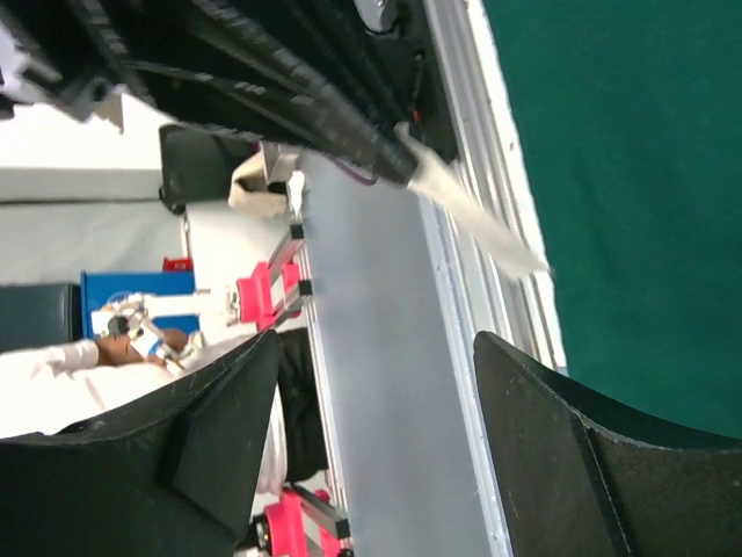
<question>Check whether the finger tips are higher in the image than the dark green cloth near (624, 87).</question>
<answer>No.</answer>
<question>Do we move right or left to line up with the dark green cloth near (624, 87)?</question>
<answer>right</answer>
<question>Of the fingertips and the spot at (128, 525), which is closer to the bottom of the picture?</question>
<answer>The spot at (128, 525) is closer to the bottom edge than the fingertips.</answer>
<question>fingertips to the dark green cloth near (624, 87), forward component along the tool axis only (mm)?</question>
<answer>Looks like 160 millimeters.</answer>
